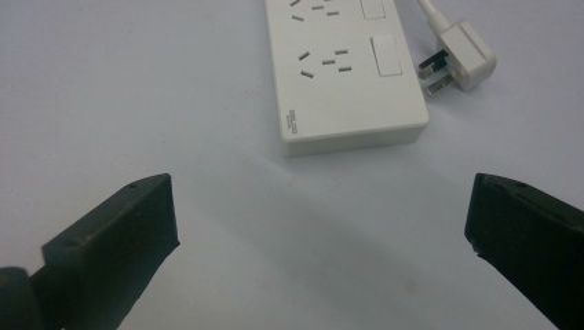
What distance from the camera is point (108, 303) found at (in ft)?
0.207

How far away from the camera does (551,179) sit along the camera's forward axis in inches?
7.01

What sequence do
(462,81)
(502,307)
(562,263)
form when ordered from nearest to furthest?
(562,263), (502,307), (462,81)

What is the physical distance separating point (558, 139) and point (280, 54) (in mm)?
182

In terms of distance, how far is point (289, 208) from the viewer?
0.179 meters

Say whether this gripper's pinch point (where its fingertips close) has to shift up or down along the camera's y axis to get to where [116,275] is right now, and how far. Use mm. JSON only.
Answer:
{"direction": "down", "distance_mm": 18}

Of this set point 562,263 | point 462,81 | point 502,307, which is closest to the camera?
point 562,263

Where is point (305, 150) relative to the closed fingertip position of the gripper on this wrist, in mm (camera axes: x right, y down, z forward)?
(-1, -15, 68)

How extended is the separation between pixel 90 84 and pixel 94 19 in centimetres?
6.3

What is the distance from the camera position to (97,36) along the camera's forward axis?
233 mm

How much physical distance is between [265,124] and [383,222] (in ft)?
0.315

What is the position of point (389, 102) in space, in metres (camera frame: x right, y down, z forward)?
(0.056, -0.036, 0.173)

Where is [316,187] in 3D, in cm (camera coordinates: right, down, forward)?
(1.5, 1.4, 18.2)

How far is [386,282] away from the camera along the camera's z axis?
0.164 m

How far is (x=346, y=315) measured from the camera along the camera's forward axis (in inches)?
6.26

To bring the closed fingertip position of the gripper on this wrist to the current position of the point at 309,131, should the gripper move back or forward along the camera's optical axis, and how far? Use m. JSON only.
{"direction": "forward", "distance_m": 0.057}

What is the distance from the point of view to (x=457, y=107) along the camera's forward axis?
0.196m

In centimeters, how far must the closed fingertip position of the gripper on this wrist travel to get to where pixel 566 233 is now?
7.0

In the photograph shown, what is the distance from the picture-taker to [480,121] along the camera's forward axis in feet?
0.631

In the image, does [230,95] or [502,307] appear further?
[230,95]

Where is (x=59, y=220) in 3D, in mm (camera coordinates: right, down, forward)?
(-141, 34, 181)

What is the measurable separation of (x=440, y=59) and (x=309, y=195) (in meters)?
0.119

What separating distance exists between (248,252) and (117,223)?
0.113 metres

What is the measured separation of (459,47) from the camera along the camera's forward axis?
0.175 metres

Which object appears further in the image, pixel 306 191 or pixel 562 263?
pixel 306 191

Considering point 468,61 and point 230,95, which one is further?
point 230,95

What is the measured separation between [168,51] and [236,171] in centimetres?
11.2
